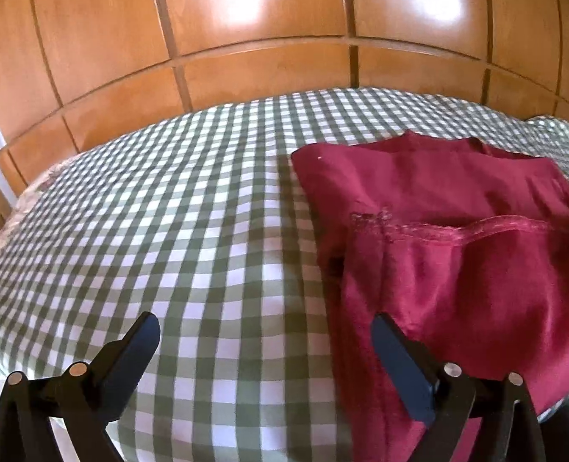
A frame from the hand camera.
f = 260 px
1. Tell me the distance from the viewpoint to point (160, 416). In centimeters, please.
12.0 cm
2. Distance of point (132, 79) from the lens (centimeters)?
47.8 cm
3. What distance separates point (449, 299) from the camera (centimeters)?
14.0 cm
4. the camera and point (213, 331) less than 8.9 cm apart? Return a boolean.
False
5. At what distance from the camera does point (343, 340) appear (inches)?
5.6 in
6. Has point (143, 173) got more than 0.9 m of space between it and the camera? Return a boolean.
False
